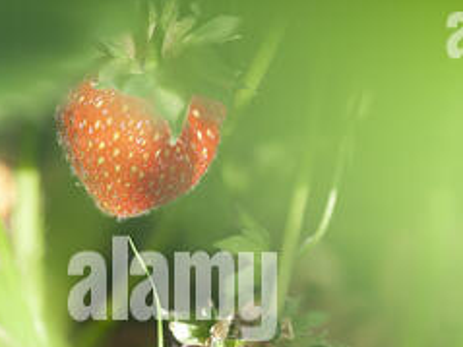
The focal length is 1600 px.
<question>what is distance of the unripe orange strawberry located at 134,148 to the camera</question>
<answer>~28.8 cm</answer>
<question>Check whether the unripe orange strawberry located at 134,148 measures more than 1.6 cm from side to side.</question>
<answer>Yes</answer>
